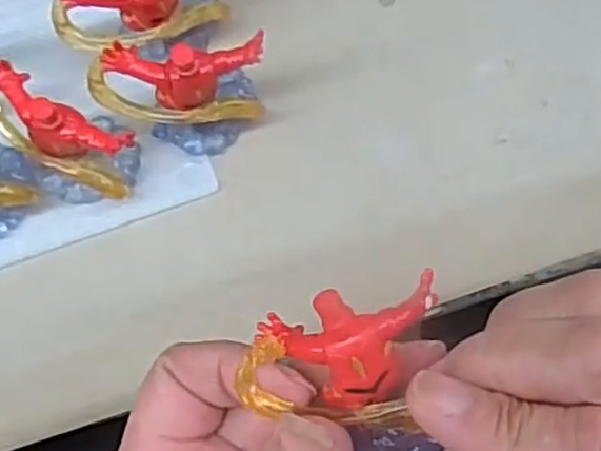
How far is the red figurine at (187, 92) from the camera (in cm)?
25.5
